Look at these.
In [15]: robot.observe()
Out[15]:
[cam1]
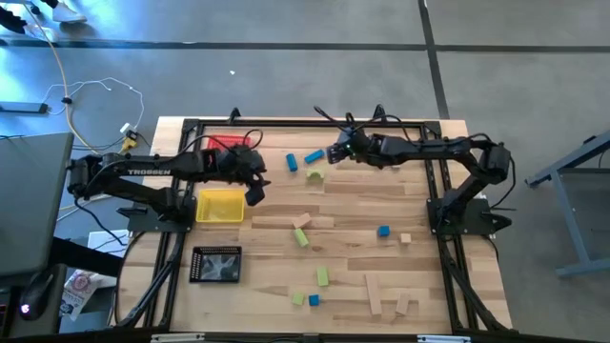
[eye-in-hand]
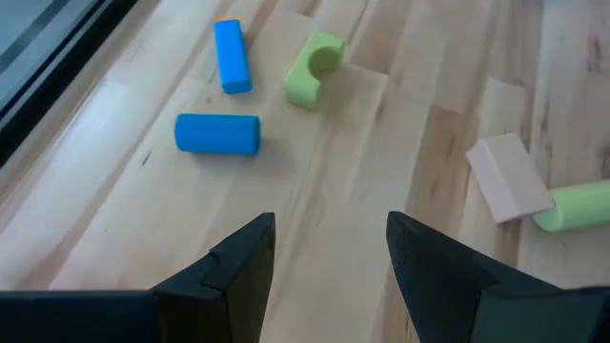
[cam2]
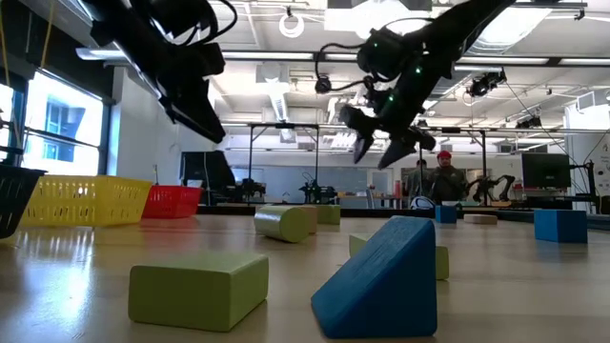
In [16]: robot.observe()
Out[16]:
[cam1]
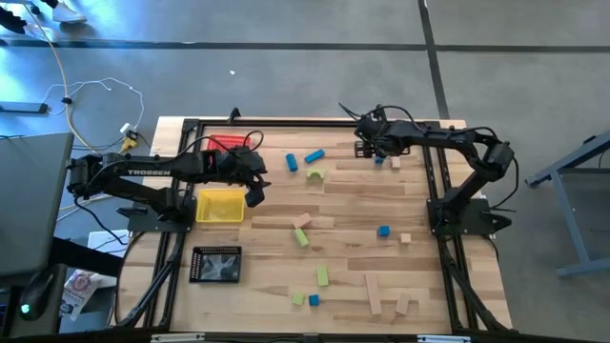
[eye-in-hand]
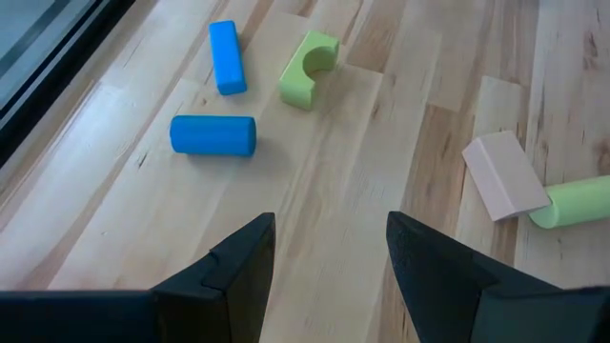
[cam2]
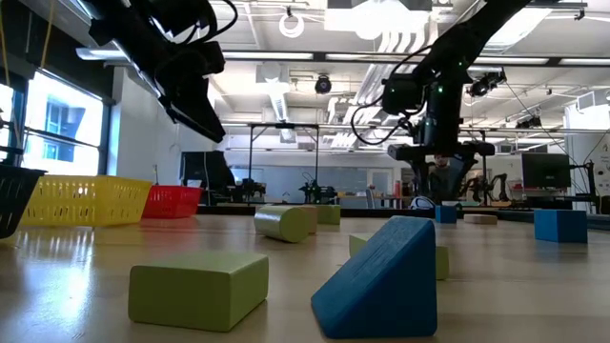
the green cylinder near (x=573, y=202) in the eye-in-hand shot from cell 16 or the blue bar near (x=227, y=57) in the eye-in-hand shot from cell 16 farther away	The blue bar.
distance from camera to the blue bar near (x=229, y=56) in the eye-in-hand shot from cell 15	28.0 centimeters.
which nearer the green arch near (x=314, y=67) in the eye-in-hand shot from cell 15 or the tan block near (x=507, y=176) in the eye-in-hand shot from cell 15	The tan block.
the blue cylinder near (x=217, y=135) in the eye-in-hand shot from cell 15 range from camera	23.6 centimeters.
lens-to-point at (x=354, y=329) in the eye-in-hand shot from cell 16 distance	20.9 centimeters.
